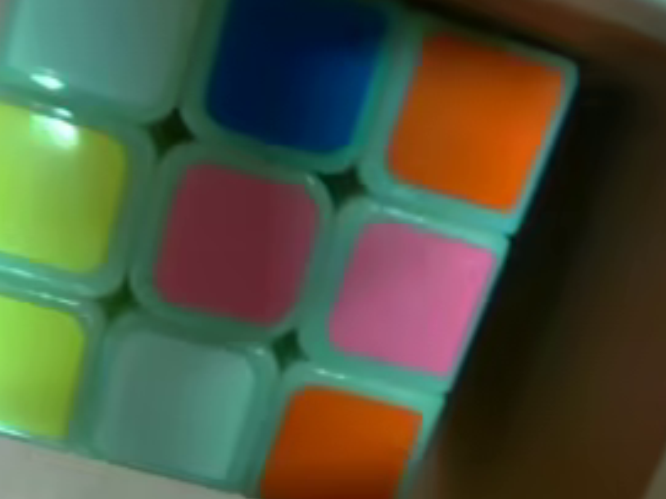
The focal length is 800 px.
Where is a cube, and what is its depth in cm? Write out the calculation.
Pixel: (55, 170)
Opposite edges: (32, 278), (69, 120)
Span in the image = √((69 − 32)² + (278 − 120)²) = 162 px
Real span ≈ 1.7 cm
Distance from the camera = focal length × real span / span in the image = 800 × 1.7 / 162 = 8.4 cm
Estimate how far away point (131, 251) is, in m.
0.083
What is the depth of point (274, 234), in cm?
8.4
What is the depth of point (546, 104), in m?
0.083
